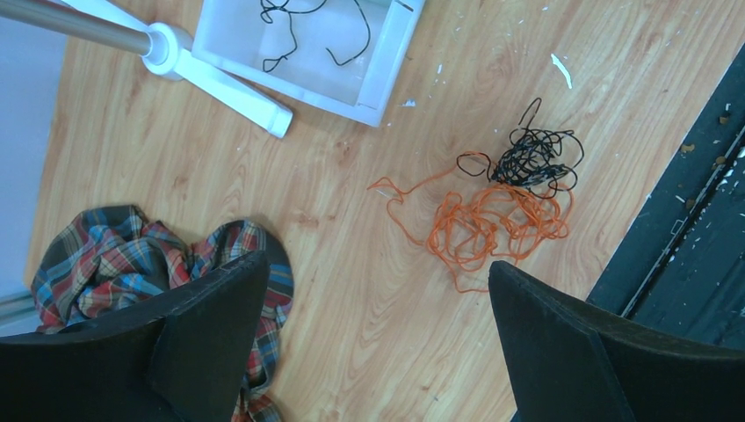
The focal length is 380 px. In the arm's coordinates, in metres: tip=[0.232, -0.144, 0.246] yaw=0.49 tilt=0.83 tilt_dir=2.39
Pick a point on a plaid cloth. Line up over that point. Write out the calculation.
Plaid cloth: pixel (117, 258)
Spot straight below the gripper: (461, 212)
Error right in the picture ≈ -0.386 m
Error up in the picture ≈ -0.067 m
Picture right, in the arm's axes = (cos(yaw), sin(yaw)) = (cos(0.49), sin(0.49)) = (0.882, 0.471)
Picture up, in the arm's axes = (-sin(yaw), cos(yaw)) = (-0.471, 0.882)
Move = error right × picture right + error up × picture up = -0.386 × (0.882, 0.471) + (-0.067) × (-0.471, 0.882) = (-0.309, -0.241) m
Goal = tip + move = (0.232, -0.144) + (-0.309, -0.241) = (-0.077, -0.385) m
Distance to move = √((-0.309)² + (-0.241)²) = 0.392 m
Lined up to begin with (within 0.02 m)? 0.392 ≥ 0.02, so no
